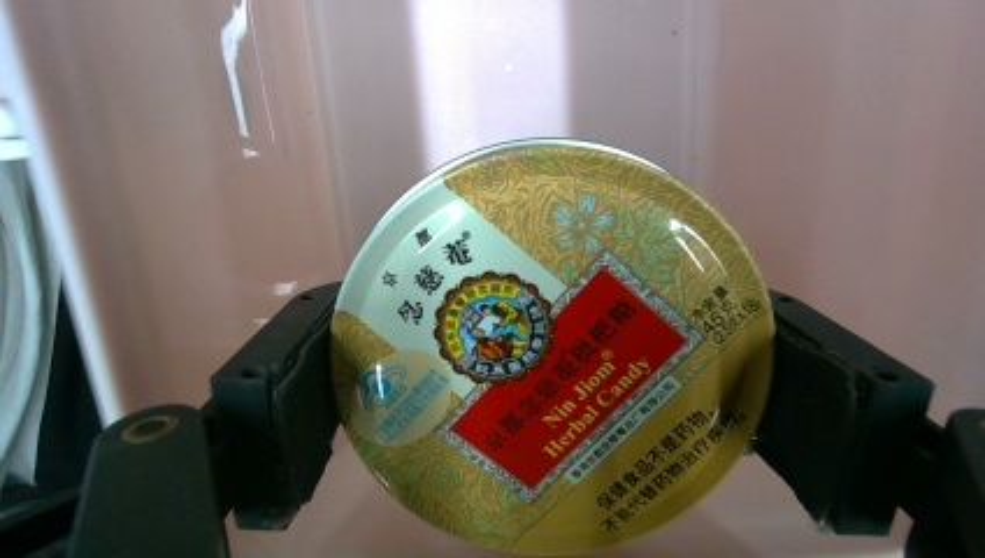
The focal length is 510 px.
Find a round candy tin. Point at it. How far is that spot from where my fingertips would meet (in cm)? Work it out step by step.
Where the fingertips would meet: at (531, 317), depth ≈ 11.2 cm
Round candy tin: at (551, 322), depth ≈ 7.0 cm
Forward = object depth − fingertip depth = 7.0 − 11.2 = -4.2 cm
Right of the fingertips ≈ -0.1 cm
Down from the fingertips ≈ -0.2 cm
Straight-line distance = √(forward² + right² + down²) = √((-4.2)² + (-0.1)² + (-0.2)²) = 4.2 cm
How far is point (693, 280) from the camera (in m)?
0.069
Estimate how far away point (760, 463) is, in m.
0.237
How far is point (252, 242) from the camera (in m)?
0.199
